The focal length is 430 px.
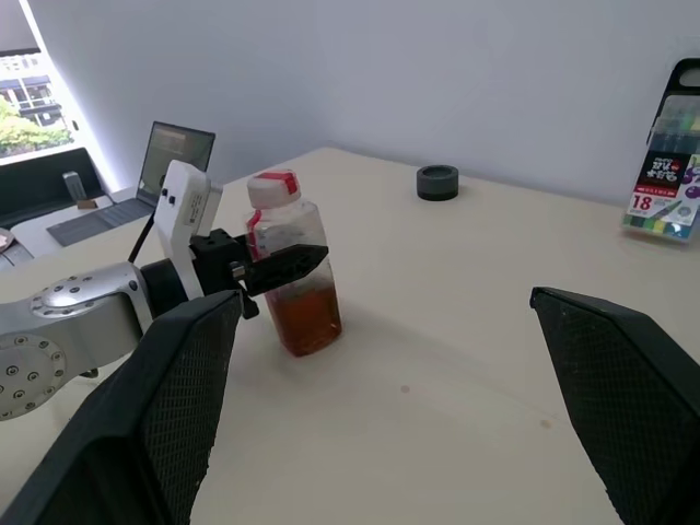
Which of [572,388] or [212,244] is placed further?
[212,244]

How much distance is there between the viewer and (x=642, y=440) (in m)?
0.066

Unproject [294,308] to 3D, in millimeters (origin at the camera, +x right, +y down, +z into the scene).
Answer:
(-40, 39, 357)

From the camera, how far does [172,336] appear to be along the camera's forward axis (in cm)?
7.2

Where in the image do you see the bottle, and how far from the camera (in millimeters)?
[306, 317], 367 millimeters

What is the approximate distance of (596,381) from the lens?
0.255 ft

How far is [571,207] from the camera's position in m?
0.567

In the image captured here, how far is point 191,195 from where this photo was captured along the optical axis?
25.5 centimetres

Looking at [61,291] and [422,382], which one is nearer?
[61,291]

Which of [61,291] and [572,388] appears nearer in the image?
[572,388]

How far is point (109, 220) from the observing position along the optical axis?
2.921 ft

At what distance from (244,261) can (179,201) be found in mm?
72

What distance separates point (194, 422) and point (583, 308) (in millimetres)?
75

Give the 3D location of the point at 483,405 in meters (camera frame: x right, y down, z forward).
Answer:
(0.104, 0.106, 0.316)

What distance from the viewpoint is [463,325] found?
0.393 metres

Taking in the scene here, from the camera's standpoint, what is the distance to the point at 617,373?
0.237 feet

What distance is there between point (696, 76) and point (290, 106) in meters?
0.650

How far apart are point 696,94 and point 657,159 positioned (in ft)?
0.241
